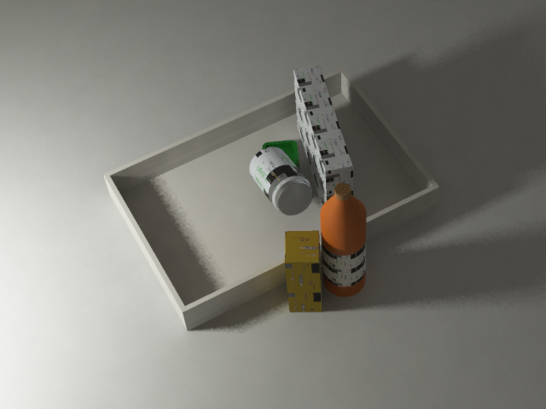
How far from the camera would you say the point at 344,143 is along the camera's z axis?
7.299 feet

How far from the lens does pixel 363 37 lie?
2.669 meters

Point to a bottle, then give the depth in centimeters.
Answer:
[343,242], 208.0 centimeters

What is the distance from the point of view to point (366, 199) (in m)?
2.379

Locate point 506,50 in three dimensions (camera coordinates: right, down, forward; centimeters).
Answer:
(55.7, -36.7, 261.3)

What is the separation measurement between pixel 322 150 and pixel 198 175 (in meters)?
0.354

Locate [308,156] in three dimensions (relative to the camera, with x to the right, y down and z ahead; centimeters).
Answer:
(7.8, -10.6, 241.9)

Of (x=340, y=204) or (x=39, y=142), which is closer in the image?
(x=340, y=204)

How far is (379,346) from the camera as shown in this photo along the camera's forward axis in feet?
7.123

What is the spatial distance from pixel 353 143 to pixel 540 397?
71.6cm

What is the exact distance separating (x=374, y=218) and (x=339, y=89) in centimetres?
42.0

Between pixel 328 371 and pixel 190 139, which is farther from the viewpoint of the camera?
pixel 190 139

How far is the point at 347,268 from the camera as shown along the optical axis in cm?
215.6

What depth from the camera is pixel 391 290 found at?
2.245 m

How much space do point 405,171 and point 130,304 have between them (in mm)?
664

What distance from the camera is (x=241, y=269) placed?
7.525 feet

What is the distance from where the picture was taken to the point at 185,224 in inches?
93.34
